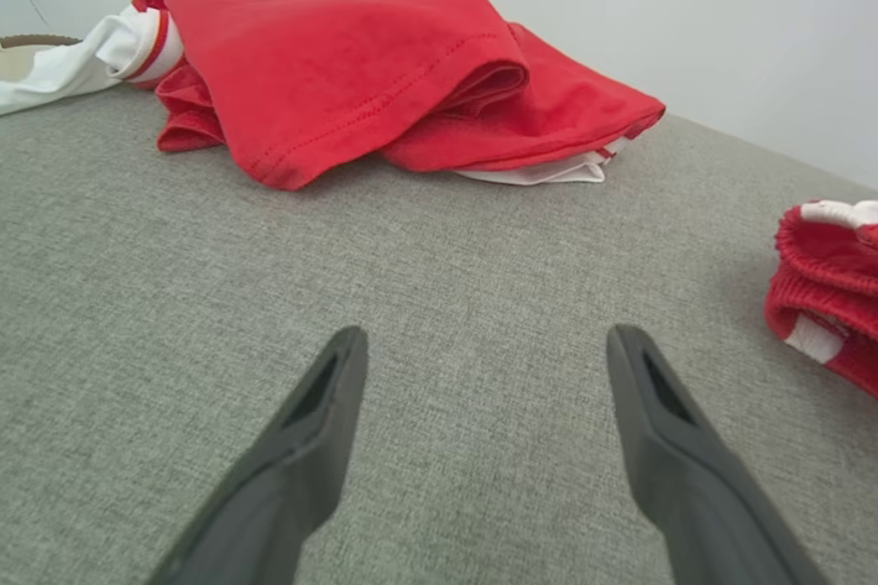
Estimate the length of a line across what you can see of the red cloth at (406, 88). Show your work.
Actual size ≈ 20.5 cm
Opposite edges: (176, 68), (661, 112)
Apparent size = √((661 − 176)² + (112 − 68)²) = 487 px
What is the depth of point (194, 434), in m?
0.154
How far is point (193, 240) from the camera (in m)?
0.200
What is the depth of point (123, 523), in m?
0.137
